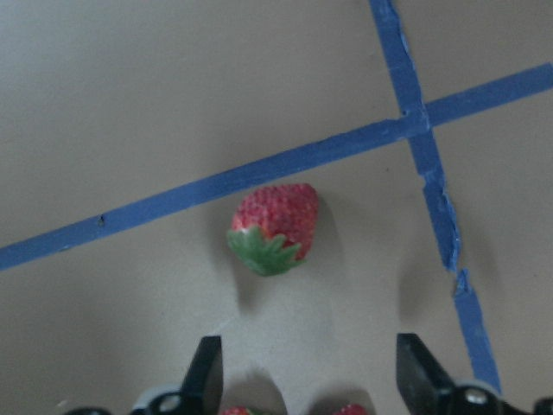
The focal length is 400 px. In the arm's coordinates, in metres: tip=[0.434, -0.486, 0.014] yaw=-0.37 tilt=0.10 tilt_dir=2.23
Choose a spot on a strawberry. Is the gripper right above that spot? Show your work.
Strawberry: pixel (270, 237)
Where the gripper would land: (308, 342)
Gap right in the picture: about -0.012 m
Gap up in the picture: about 0.049 m
Picture right, in the arm's axes = (cos(yaw), sin(yaw)) = (cos(-0.37), sin(-0.37)) = (0.932, -0.362)
Picture up, in the arm's axes = (-sin(yaw), cos(yaw)) = (0.362, 0.932)
Move = gap right * picture right + gap up * picture up = -0.012 * (0.932, -0.362) + 0.049 * (0.362, 0.932) = (0.007, 0.050) m
New position = tip + move = (0.434, -0.486) + (0.007, 0.050) = (0.441, -0.436) m
Distance to move = sqrt(0.007^2 + 0.050^2) = 0.050 m
Lined up (within 0.02 m)? 0.050 >= 0.02, so no
